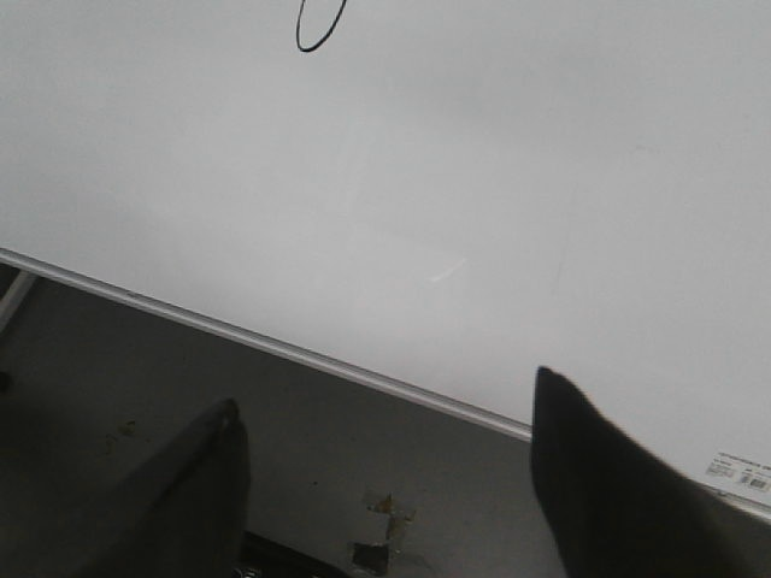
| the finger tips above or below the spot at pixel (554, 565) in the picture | Above. |
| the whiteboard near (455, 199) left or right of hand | Right. |
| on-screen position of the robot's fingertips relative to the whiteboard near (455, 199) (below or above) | Below. |
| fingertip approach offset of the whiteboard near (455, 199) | 29.6 cm. |
